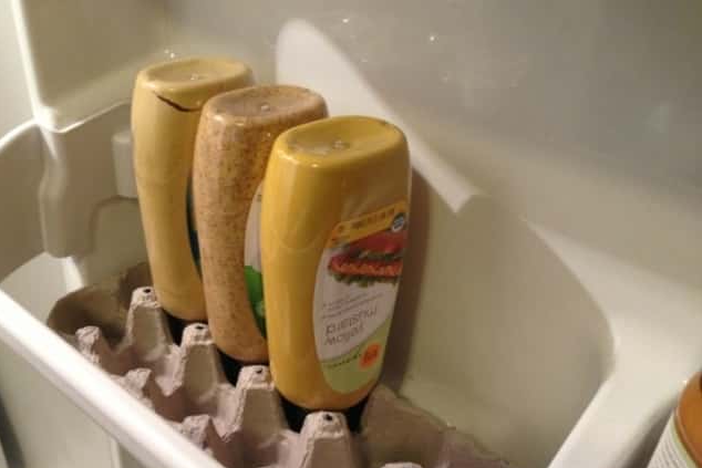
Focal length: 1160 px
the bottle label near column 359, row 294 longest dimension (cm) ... 10.1
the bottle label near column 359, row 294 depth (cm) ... 63.5
